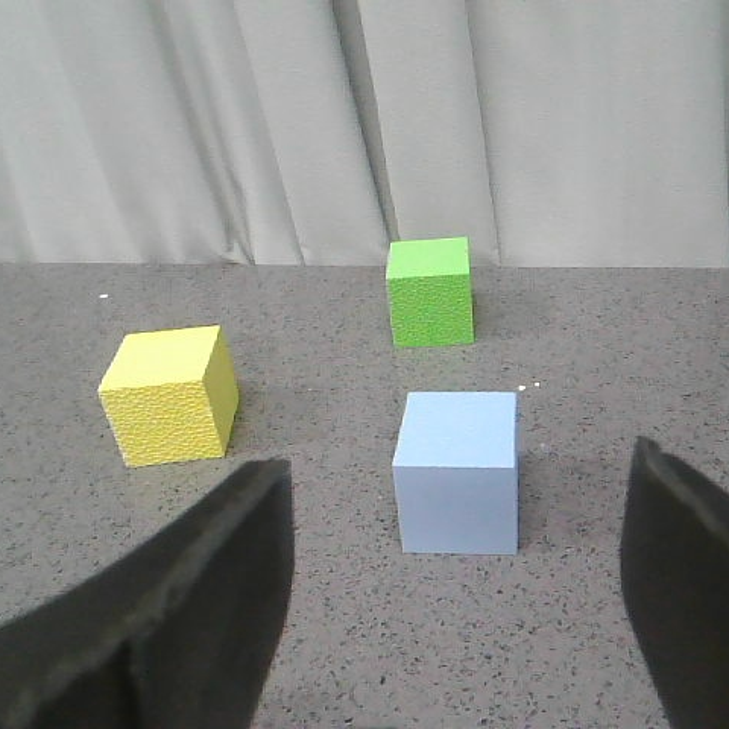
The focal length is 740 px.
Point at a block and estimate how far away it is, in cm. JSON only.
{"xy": [167, 391], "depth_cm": 43.7}
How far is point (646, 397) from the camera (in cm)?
48.9
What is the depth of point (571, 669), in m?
0.330
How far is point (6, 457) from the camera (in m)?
0.480
